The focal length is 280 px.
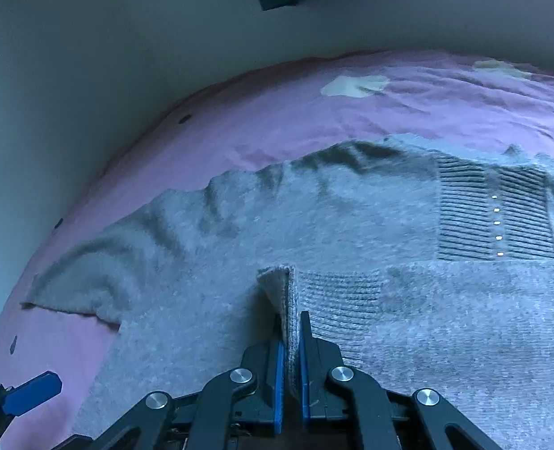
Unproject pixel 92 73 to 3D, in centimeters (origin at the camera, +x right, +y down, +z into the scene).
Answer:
(-59.1, -50.2, 62.8)

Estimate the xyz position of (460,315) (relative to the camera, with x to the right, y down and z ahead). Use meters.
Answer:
(0.082, 0.039, 0.098)

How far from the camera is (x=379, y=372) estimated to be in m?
0.096

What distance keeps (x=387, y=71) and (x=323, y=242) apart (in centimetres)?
34.3

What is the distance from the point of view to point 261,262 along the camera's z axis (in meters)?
0.167

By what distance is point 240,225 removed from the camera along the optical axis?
7.99 inches

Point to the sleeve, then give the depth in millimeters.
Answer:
(489, 334), 85 millimeters

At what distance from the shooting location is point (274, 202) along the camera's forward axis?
208 millimetres

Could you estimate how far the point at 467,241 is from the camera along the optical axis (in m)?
0.124

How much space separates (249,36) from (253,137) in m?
0.471

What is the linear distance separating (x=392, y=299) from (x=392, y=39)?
0.563m

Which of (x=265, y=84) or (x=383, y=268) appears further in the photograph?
(x=265, y=84)

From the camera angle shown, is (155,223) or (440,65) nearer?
(155,223)

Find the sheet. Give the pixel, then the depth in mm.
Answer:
(288, 101), 377 mm

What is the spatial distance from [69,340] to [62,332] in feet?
0.087

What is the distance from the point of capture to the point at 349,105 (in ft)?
0.995

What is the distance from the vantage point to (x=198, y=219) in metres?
0.233

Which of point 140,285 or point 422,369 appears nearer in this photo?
point 422,369

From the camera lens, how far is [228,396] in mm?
59
